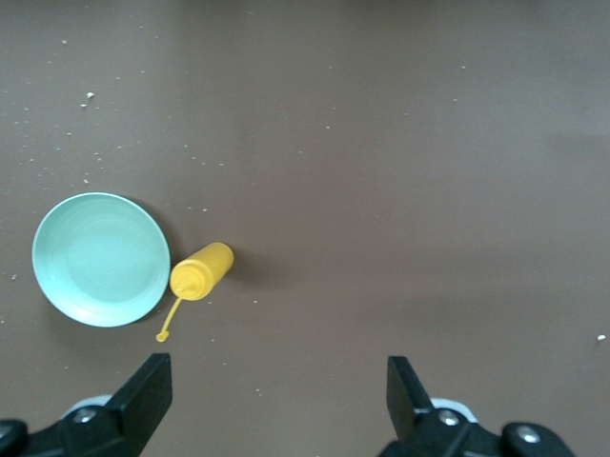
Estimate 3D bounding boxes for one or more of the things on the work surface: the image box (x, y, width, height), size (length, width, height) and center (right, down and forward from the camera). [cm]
yellow squeeze bottle: [156, 243, 78, 99]; [10.3, 4.6, 14.3]; [-14.2, 6.8, 48.5] cm
turquoise plate: [32, 192, 138, 136]; [19.2, 19.0, 2.3]; [-29.6, 4.6, 54.3] cm

